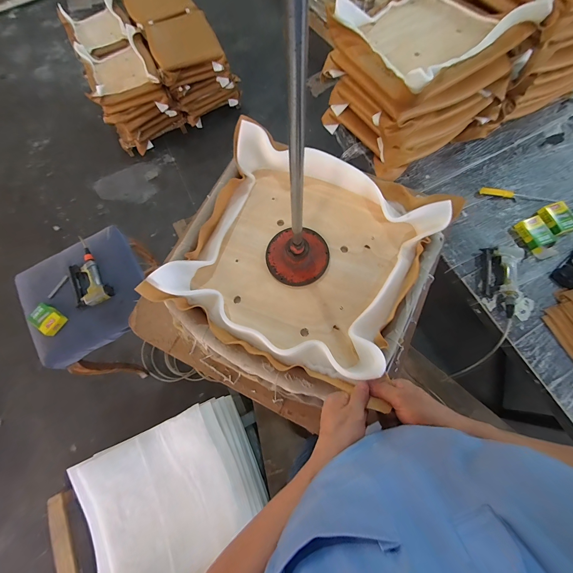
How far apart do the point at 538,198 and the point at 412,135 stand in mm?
572

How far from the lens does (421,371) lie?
1.354 metres

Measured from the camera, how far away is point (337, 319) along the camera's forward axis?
1.984ft

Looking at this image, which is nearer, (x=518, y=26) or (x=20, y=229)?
(x=518, y=26)

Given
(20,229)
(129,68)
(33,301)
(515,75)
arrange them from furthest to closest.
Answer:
(20,229) → (129,68) → (33,301) → (515,75)

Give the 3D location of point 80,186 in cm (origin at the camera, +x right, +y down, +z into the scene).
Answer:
(-154.4, -74.5, 206.5)

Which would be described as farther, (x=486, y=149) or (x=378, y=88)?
(x=486, y=149)

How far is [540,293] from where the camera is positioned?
94.2 cm

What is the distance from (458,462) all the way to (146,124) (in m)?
2.357

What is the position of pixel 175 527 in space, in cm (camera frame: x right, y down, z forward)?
(-42.3, 92.2, 105.4)

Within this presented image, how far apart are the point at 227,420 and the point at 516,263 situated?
1.288 m

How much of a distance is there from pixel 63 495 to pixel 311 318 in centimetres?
169.2

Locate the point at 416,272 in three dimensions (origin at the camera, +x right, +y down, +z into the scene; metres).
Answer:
(0.282, -0.031, 0.597)

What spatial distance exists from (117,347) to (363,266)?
155.4 centimetres

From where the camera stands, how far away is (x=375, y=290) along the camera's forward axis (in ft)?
2.035

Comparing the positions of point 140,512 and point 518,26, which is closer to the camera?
point 518,26

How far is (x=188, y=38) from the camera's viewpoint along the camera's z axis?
1.809 m

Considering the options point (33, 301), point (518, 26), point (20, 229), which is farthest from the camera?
point (20, 229)

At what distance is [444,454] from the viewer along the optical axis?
0.287 meters

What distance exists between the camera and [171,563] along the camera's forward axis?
102.0 cm

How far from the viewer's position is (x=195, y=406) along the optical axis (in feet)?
3.666

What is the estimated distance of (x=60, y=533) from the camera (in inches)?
52.42

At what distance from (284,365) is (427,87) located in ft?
2.663
